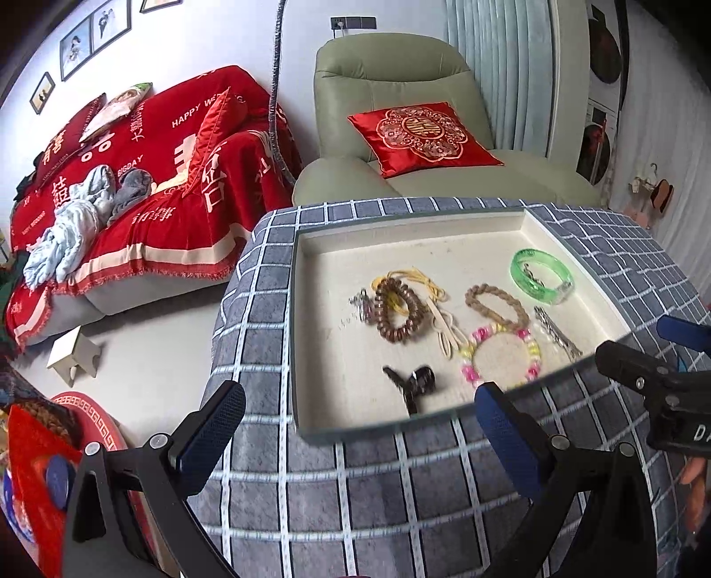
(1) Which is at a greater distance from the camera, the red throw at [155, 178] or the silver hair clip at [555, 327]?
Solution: red throw
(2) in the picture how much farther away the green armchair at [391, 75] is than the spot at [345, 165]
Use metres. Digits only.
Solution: 0.155
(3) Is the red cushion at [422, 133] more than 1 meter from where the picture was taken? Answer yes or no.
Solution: No
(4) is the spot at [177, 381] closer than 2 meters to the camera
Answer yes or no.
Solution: Yes
